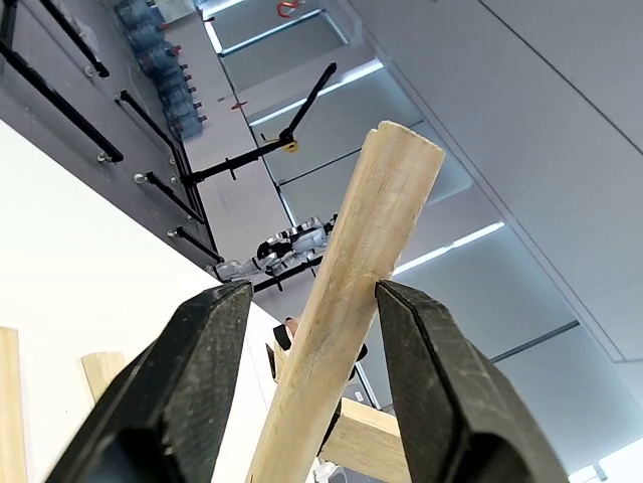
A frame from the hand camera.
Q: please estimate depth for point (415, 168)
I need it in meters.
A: Point (415, 168) is at a depth of 0.099 meters.
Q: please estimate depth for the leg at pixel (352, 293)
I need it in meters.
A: The leg at pixel (352, 293) is at a depth of 0.105 meters.
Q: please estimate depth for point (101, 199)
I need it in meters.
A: Point (101, 199) is at a depth of 0.433 meters.
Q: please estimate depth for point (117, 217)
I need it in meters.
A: Point (117, 217) is at a depth of 0.448 meters.
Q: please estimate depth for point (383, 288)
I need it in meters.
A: Point (383, 288) is at a depth of 0.095 meters.
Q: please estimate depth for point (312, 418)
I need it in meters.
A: Point (312, 418) is at a depth of 0.113 meters.
